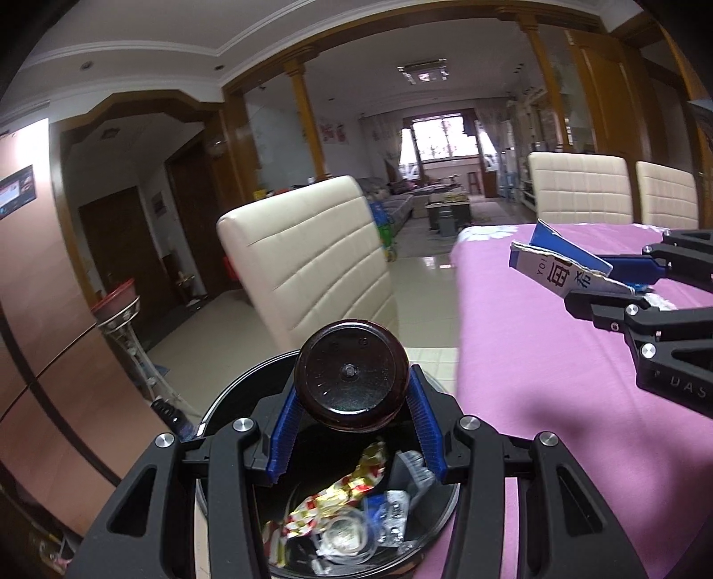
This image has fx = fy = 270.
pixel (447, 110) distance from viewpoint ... 427.9 cm
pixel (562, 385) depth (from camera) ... 18.6 cm
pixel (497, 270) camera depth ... 41.1 cm
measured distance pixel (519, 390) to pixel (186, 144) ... 349.1 cm
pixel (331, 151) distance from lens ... 389.1 cm
